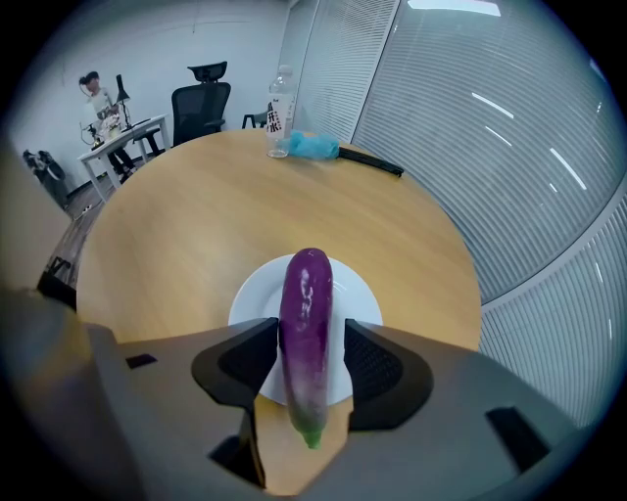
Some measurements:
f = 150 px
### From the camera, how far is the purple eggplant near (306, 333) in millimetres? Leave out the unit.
103

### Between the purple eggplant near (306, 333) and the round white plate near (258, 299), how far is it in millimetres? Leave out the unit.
69

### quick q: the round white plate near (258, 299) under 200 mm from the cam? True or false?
true

